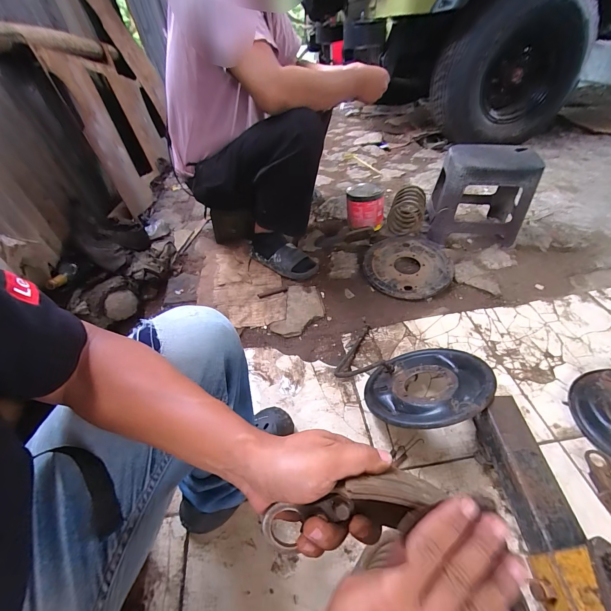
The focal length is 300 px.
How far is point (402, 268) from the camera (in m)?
1.08
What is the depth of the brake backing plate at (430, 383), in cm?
68.4
